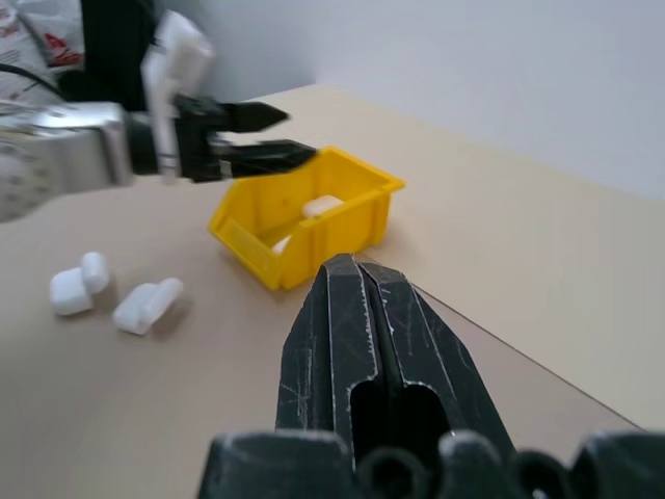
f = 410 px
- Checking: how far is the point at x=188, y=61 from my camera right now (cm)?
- 28.2 cm
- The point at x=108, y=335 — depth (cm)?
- 34.6 cm
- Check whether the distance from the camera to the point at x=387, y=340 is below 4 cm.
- no
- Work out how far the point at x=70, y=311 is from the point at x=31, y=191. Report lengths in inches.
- 4.7 in
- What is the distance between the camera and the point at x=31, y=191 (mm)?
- 285 mm
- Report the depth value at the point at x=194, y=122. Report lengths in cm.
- 31.1 cm
